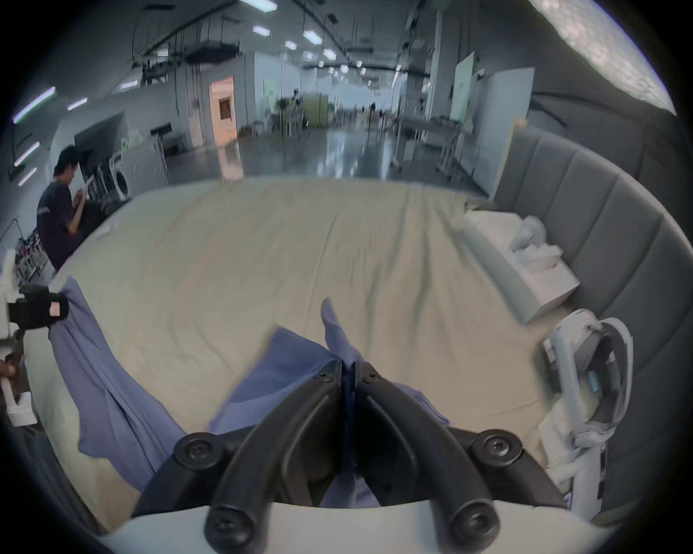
Need the camera-distance difference: the point at <213, 142> minus the point at <514, 304>. I need it in millimetres.
Answer: 4908
What is the distance between the camera and the point at <346, 261>, in millimetres?
Answer: 383
Can you see whether the point at <286, 288> or the point at <377, 431> is farther from the camera?
Answer: point at <286, 288>
Which is farther from the spot the photo was taken from, the point at <474, 133> or the point at <198, 347>?
Answer: point at <474, 133>
In three-dimensional space, how far apart are the point at <198, 347> and the point at <346, 261>, in millimetres?
Answer: 289
